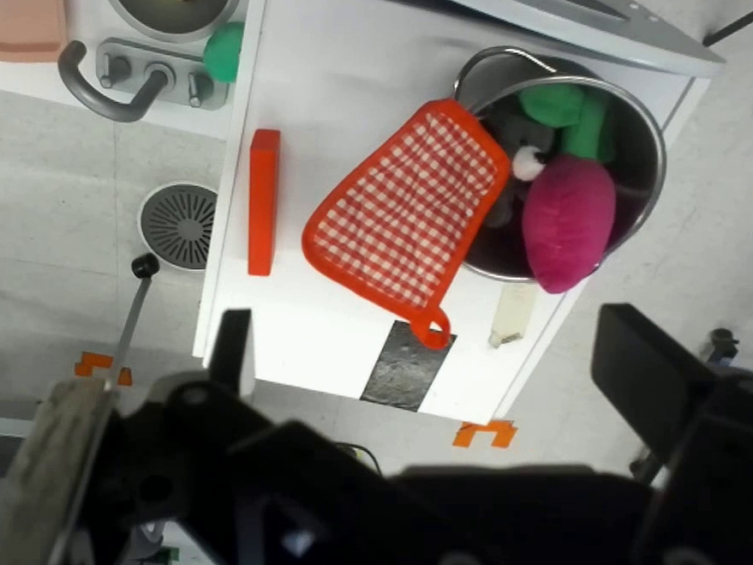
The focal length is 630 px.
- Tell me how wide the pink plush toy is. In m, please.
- Probably around 0.044 m.
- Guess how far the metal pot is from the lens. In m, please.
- Roughly 0.335 m.
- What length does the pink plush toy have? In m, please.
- I'd put the pink plush toy at 0.074 m.
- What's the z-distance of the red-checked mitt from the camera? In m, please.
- Around 0.331 m.
